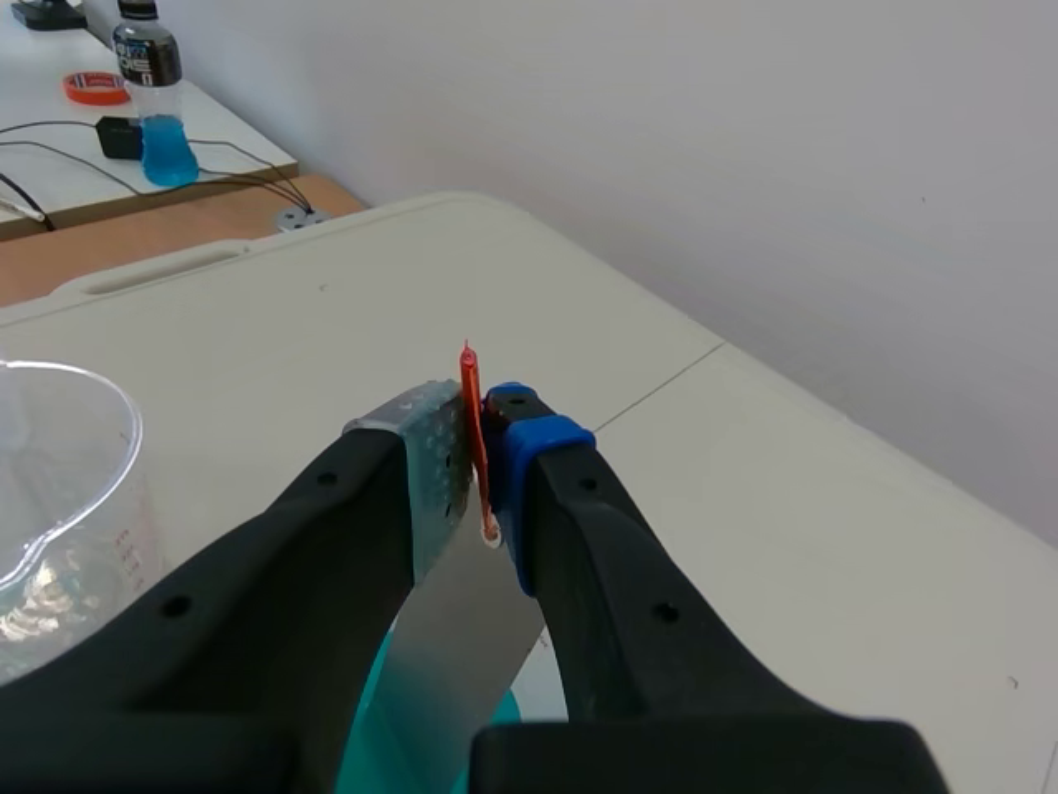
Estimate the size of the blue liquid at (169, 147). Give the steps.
Real size ≈ 8.9 cm
Edges: (168, 115), (171, 185)
Size in the image = sqrt((171 - 168)^2 + (185 - 115)^2) = 70 px
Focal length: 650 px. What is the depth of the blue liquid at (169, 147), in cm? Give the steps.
Distance = focal length * real size / size in the image = 650 * 8.9 / 70 = 82.6 cm
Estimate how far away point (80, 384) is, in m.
0.228
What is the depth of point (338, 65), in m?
0.849
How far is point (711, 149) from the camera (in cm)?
55.3
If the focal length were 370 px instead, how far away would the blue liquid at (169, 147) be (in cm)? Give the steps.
Distance = focal length * real size / size in the image = 370 * 8.9 / 70 = 47.0 cm
